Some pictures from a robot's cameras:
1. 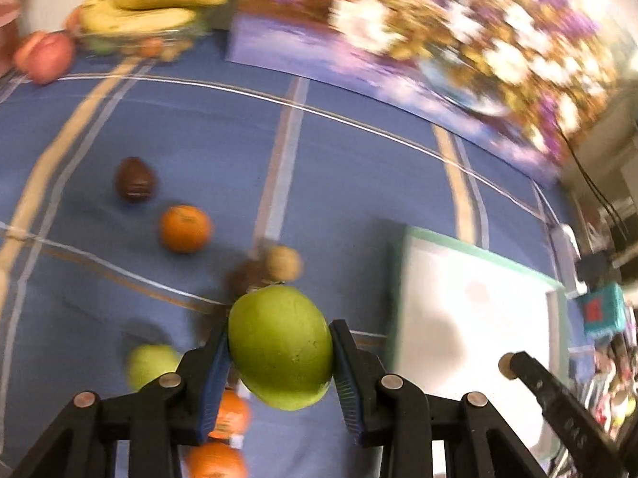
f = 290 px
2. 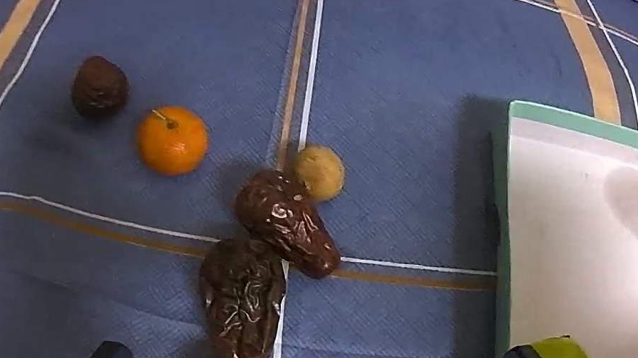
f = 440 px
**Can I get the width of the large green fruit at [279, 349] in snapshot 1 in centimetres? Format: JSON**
{"value_cm": 3.6}

